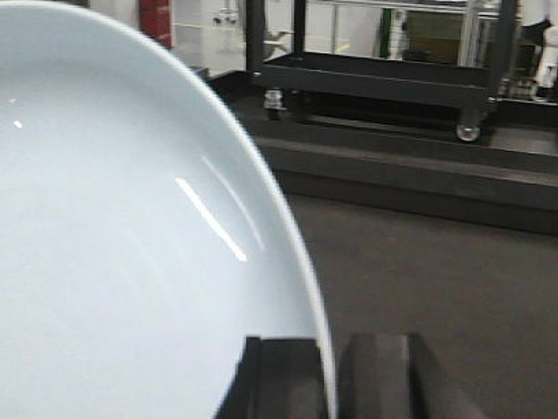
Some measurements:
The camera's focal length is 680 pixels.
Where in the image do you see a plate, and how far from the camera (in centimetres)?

[70, 303], 18 cm

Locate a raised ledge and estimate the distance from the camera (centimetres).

[506, 184], 98 cm

